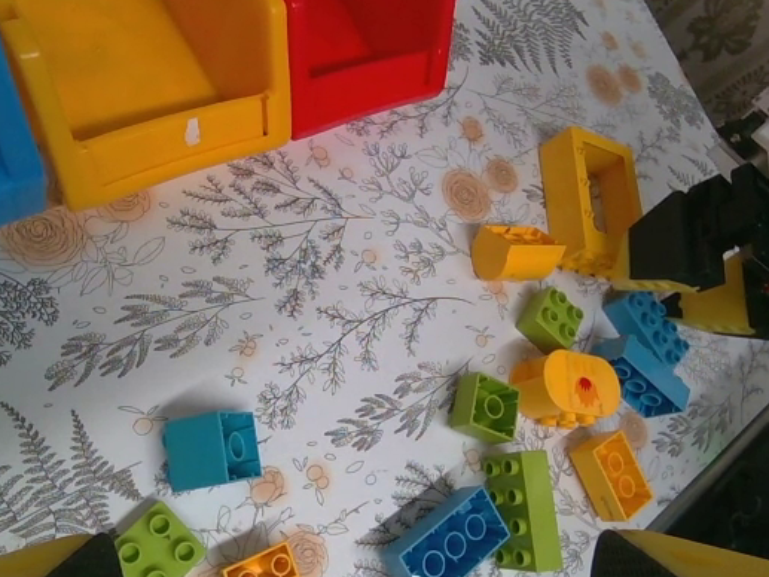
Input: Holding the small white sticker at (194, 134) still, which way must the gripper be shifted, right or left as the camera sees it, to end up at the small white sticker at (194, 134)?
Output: left
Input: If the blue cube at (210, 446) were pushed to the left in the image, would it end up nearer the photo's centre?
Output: no
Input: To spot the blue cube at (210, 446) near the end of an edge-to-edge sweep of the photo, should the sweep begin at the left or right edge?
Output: right
